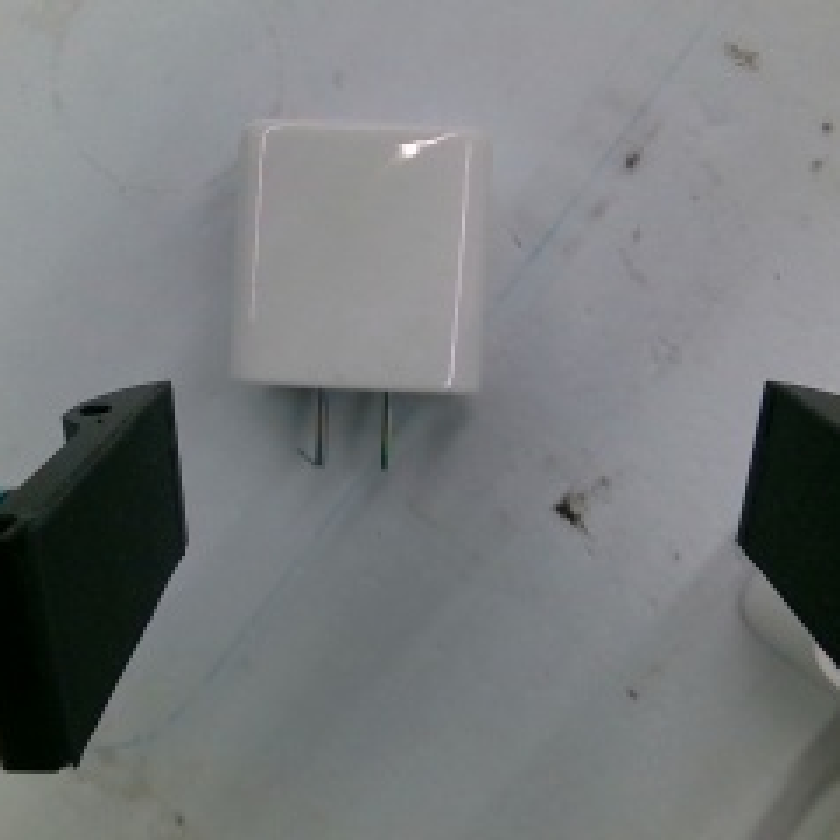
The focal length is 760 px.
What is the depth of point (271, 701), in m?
0.164
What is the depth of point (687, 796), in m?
0.164
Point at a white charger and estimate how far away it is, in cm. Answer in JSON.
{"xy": [362, 232], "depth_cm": 13.4}
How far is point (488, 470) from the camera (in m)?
0.163
